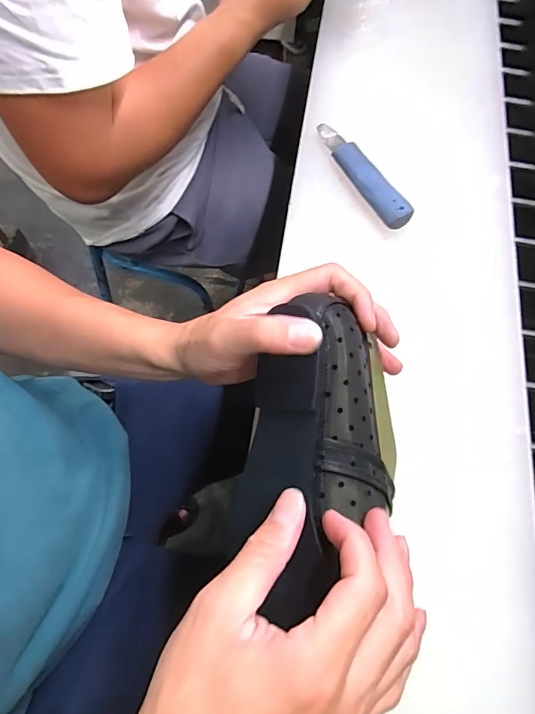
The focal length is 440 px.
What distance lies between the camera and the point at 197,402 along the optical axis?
56.2 cm

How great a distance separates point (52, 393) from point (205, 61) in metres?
0.391

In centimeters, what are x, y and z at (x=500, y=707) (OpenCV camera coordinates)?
(16.0, 24.1, 30.0)

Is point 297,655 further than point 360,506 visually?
No

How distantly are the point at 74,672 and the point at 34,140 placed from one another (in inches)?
19.31

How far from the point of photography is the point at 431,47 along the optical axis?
0.616 metres

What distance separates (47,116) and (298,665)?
1.421 feet

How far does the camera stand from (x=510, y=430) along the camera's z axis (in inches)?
15.20

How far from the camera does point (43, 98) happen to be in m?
0.357

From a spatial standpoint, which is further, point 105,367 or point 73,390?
point 73,390

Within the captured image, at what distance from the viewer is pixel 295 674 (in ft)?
0.605

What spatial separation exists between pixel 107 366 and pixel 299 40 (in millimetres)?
1695

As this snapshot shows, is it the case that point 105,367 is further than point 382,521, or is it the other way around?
point 105,367

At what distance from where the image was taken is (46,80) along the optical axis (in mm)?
346

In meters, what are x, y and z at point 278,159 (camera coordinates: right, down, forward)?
(0.018, -0.321, 0.711)

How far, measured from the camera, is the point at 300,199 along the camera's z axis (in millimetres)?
509

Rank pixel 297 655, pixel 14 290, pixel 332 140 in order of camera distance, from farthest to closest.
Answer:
pixel 332 140
pixel 14 290
pixel 297 655

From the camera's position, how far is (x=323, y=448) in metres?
0.277

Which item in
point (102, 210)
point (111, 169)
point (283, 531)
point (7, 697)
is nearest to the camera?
point (283, 531)

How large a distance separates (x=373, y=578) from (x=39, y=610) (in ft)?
0.726

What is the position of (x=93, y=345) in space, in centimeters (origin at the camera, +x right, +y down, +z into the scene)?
(-14.0, -0.9, 35.0)

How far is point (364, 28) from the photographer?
2.060 feet

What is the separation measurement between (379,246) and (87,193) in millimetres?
308
